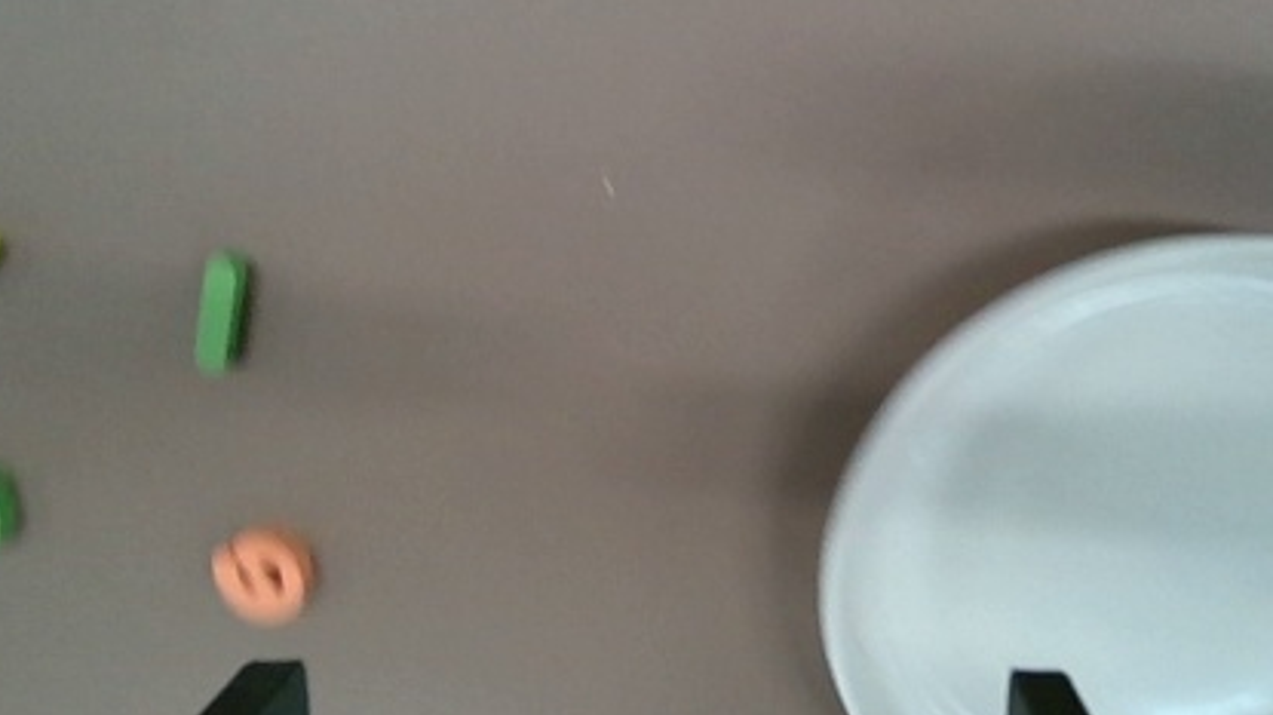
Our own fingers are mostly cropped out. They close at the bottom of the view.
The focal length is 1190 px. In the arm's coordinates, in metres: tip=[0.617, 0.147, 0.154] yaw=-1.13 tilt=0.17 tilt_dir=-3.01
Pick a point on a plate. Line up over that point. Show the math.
Plate: at (1246, 483)
Spot straight below the gripper: (731, 323)
Gap right in the picture ≈ 0.140 m
Gap up in the picture ≈ -0.045 m
Picture right, in the arm's axes = (cos(yaw), sin(yaw)) = (cos(-1.13), sin(-1.13)) = (0.427, -0.904)
Picture up, in the arm's axes = (-sin(yaw), cos(yaw)) = (0.904, 0.427)
Move = gap right · picture right + gap up · picture up = 0.140 · (0.427, -0.904) + (-0.045) · (0.904, 0.427) = (0.019, -0.146) m
New position = tip + move = (0.617, 0.147) + (0.019, -0.146) = (0.636, 0.001) m
Distance to move = √(0.019² + (-0.146)²) = 0.147 m
Already lined up (within 0.02 m)? 0.147 ≥ 0.02, so no
